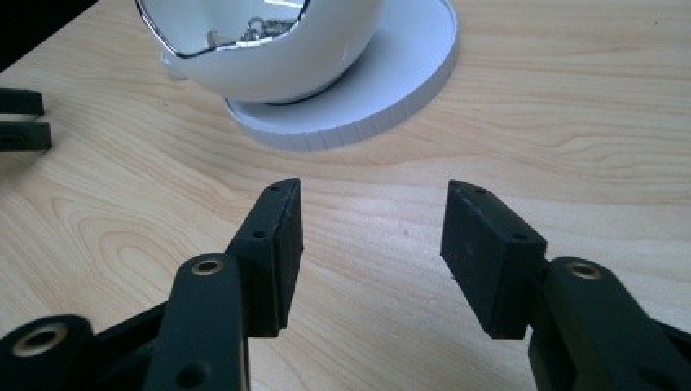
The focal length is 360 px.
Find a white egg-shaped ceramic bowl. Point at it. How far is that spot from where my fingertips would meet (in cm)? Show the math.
Where the fingertips would meet: pixel (372, 216), depth ≈ 11.2 cm
White egg-shaped ceramic bowl: pixel (258, 61), depth ≈ 16.8 cm
Forward = object depth - fingertip depth = 16.8 - 11.2 = 5.6 cm
Right of the fingertips ≈ -5.0 cm
Down from the fingertips ≈ -7.0 cm
Distance = √(forward² + right² + down²) = √(5.6² + (-5.0)² + (-7.0)²) = 10.3 cm
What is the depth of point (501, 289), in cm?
7.7
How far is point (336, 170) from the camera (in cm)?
19.8
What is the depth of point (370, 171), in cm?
19.1
